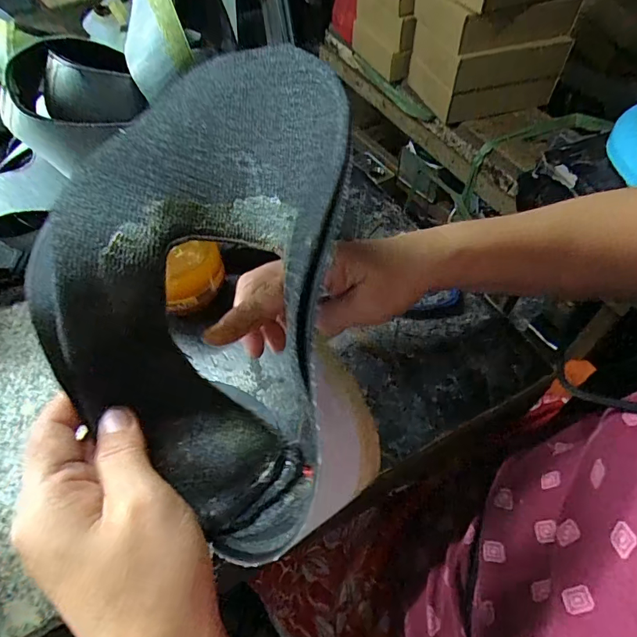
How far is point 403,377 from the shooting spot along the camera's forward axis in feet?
1.142

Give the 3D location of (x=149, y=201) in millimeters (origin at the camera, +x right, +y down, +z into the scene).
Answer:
(-79, -55, 210)

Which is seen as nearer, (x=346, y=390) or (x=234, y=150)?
(x=346, y=390)

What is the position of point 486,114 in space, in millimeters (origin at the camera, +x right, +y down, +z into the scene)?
(386, -469, 1029)

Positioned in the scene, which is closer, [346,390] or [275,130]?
[346,390]

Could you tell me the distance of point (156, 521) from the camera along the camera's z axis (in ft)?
0.552

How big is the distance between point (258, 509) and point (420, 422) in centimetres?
15.4

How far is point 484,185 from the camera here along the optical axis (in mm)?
1013

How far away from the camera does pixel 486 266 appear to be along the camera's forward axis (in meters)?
0.292

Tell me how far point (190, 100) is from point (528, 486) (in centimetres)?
32.2

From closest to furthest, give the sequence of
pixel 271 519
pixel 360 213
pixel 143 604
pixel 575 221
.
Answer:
pixel 143 604, pixel 271 519, pixel 575 221, pixel 360 213

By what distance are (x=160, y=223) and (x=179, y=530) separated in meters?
0.130

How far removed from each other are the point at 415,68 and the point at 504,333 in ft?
2.783

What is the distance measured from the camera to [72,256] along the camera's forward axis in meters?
0.191

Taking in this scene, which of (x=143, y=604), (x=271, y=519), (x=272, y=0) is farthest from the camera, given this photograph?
(x=272, y=0)

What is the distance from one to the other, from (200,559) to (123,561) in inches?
1.10

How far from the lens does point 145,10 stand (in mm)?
387

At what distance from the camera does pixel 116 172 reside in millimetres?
216

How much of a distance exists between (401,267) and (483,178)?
859 millimetres

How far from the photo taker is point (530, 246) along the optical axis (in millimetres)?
297

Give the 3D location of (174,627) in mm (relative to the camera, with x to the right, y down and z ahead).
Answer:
(-50, 107, 155)

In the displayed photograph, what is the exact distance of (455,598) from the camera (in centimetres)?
31.6

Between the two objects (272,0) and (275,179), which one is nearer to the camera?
(275,179)
